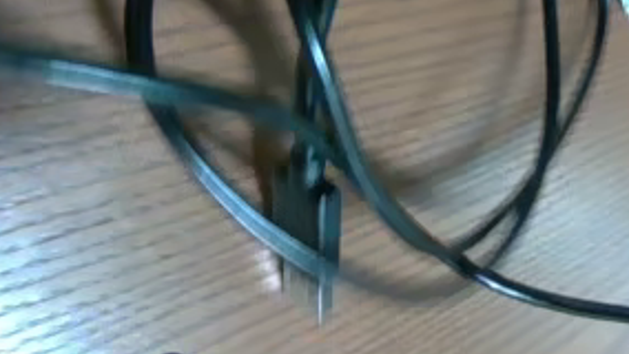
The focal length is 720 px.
Prompt: Please give distance of the surface at (368,107) from the surface at (534,184). I need it in centimetres. Round it. Spell it out.
Response: Nine centimetres.

Prompt: How far off is the surface at (373,297) from the surface at (105,246)? I need it in centimetres. Round it. Spell it out.
Response: Eight centimetres.

Prompt: is the camera less than 7.2 centimetres away from the surface at (368,107)
Reply YES or NO.
Response: NO.

Prompt: Of the two, the surface at (105,246) and the surface at (605,14), which is closest to the camera?
Response: The surface at (105,246).

